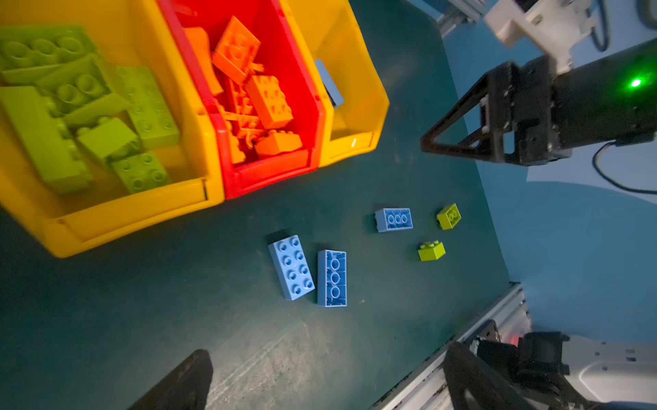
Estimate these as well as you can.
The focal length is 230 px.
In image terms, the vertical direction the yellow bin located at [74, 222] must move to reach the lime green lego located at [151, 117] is up.
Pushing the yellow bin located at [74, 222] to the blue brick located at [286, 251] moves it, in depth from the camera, farther
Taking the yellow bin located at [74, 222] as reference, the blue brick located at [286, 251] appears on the right side in the photo.
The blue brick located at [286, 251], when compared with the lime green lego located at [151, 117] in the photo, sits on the right.
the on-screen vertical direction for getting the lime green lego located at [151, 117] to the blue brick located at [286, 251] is down
